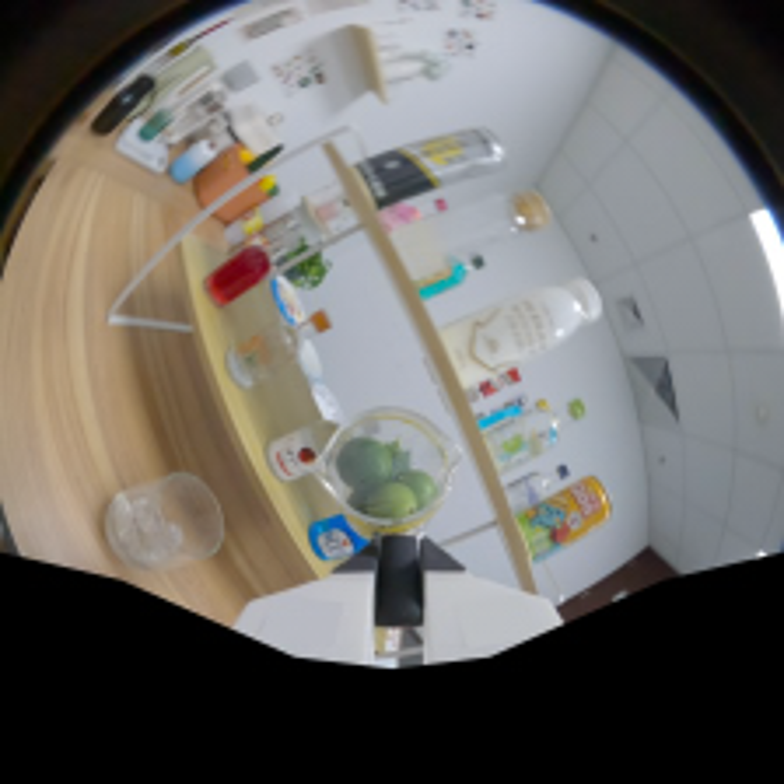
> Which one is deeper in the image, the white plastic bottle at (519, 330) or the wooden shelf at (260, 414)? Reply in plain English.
The wooden shelf, it's more distant.
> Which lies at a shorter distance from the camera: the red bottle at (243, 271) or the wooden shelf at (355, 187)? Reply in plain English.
The closer one is the wooden shelf.
